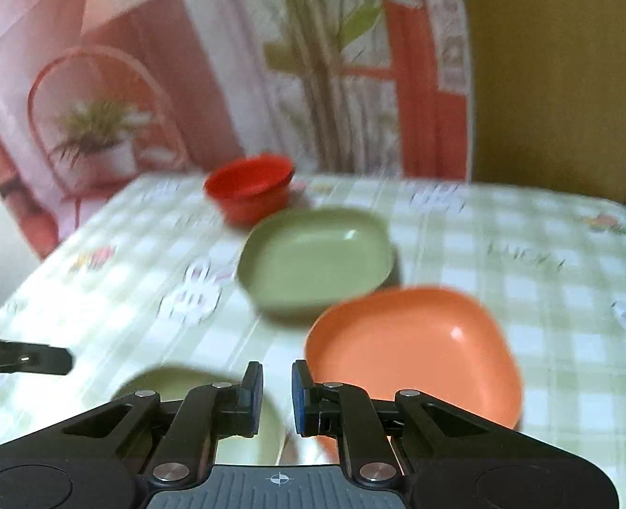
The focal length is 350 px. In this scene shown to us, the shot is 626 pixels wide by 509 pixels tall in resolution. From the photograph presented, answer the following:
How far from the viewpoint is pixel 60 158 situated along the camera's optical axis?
27.01 inches

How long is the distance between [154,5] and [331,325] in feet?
1.83

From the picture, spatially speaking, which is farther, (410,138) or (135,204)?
(135,204)

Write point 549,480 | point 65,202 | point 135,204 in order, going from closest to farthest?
point 549,480 → point 135,204 → point 65,202

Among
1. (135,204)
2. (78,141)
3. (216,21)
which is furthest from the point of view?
(78,141)

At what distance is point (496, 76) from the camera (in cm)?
41.8

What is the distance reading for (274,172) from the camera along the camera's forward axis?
0.48 metres

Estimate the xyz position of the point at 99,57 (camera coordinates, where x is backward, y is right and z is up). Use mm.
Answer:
(-498, -385, 386)

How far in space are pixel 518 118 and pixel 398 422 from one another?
1.755ft

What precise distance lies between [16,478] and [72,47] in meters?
0.75

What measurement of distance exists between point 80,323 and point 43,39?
23.64 inches

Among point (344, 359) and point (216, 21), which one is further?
point (216, 21)

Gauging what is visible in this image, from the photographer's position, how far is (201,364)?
0.957ft

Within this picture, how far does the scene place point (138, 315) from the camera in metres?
0.35

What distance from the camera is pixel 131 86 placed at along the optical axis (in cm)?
54.9

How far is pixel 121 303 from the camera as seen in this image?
0.37 metres

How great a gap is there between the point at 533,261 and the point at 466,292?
0.10 metres

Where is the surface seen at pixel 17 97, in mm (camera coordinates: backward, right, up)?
(-550, -674, 400)

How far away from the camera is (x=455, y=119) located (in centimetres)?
46.3

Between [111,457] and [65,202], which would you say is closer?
[111,457]

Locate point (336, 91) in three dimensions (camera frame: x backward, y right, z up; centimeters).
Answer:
(-50.2, 4.1, 25.2)

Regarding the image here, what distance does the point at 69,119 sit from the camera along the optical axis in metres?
0.61

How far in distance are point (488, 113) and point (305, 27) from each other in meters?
0.29
